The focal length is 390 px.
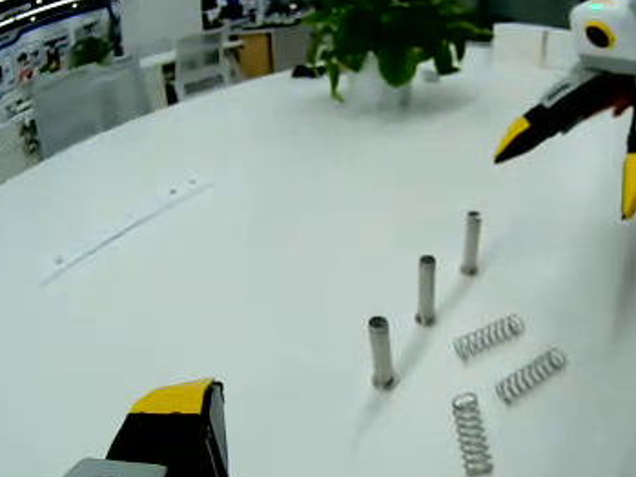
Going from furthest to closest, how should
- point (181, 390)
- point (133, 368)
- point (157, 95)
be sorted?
point (157, 95) > point (133, 368) > point (181, 390)

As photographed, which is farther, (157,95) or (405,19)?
(157,95)

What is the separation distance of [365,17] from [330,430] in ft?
2.218

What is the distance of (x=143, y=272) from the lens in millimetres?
382

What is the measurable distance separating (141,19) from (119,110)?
4.544 m

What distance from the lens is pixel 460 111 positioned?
71.4 cm

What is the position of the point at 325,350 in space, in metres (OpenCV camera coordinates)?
(0.002, 0.081, 0.274)

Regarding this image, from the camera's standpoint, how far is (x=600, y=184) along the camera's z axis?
0.409 m

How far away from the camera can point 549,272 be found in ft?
0.976

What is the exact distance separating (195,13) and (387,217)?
19.605 ft

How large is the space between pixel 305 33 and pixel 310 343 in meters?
5.400

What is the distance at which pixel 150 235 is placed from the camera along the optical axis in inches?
17.40

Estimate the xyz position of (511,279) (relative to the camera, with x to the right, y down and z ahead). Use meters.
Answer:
(0.163, 0.038, 0.300)

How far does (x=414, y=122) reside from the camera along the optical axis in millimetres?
665

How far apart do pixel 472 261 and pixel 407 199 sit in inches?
5.83

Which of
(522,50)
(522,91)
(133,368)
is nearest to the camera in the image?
(133,368)

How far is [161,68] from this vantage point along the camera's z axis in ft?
8.338

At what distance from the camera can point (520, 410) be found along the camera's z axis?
0.200 m

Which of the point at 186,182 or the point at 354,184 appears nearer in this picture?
the point at 354,184

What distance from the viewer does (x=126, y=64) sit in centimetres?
123.1

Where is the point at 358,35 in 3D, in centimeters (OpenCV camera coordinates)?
(5.8, -38.3, 65.9)

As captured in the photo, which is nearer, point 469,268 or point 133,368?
point 133,368

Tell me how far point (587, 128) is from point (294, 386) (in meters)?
0.706
